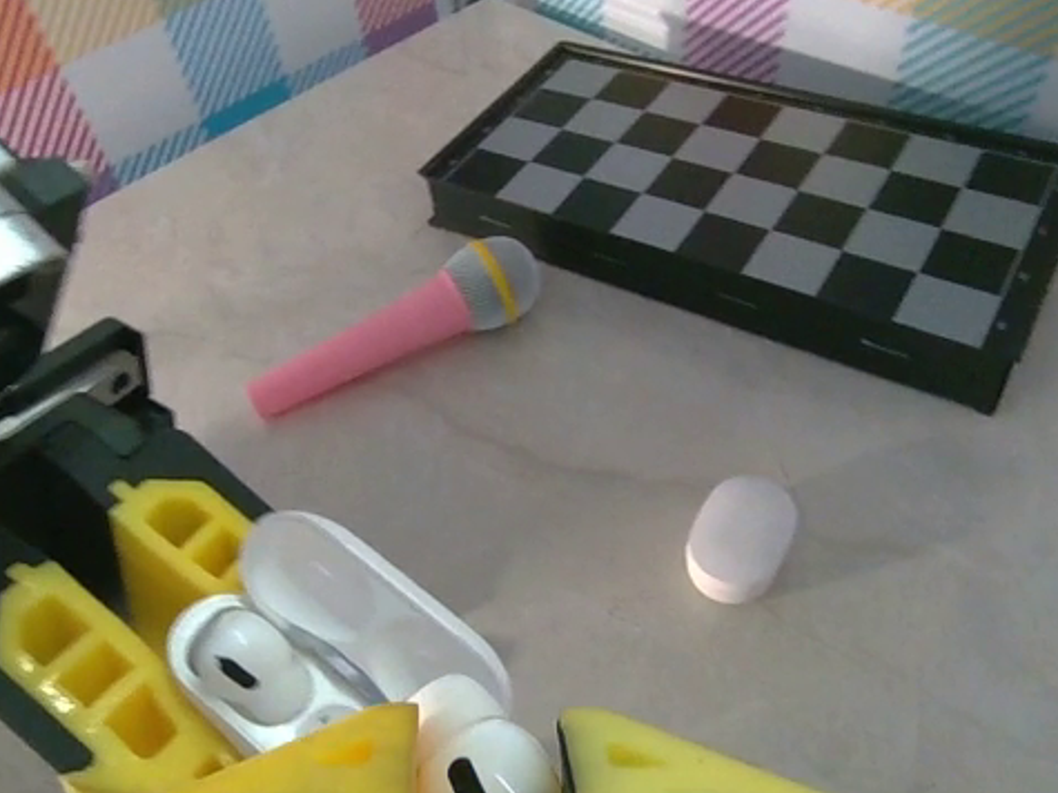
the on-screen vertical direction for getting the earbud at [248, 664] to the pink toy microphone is up
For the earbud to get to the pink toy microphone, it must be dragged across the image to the right.
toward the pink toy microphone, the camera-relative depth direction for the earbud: farther
